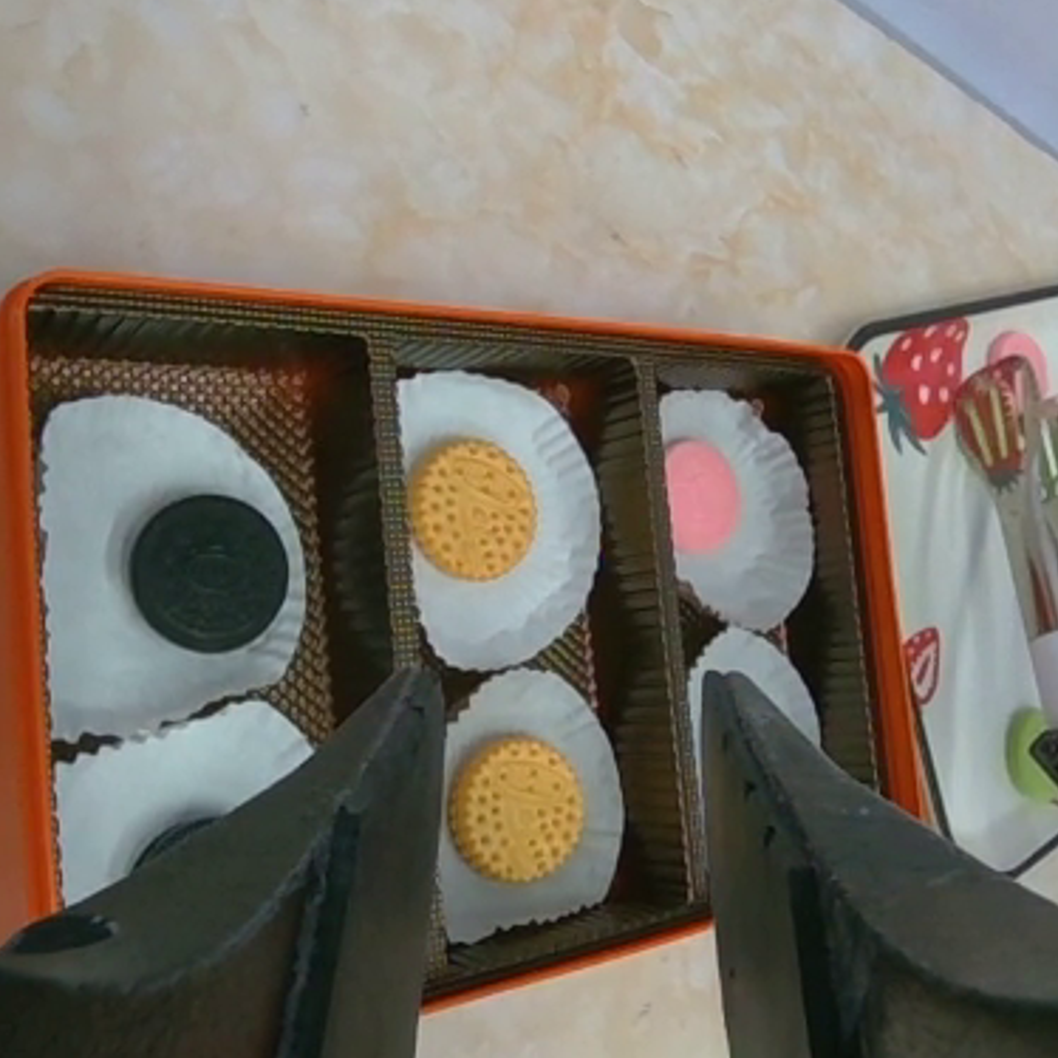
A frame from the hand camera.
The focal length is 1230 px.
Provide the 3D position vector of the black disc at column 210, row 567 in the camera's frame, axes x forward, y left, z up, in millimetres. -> (354, 104, -8)
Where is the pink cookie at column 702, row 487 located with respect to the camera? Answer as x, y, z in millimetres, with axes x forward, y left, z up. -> (480, -52, 20)
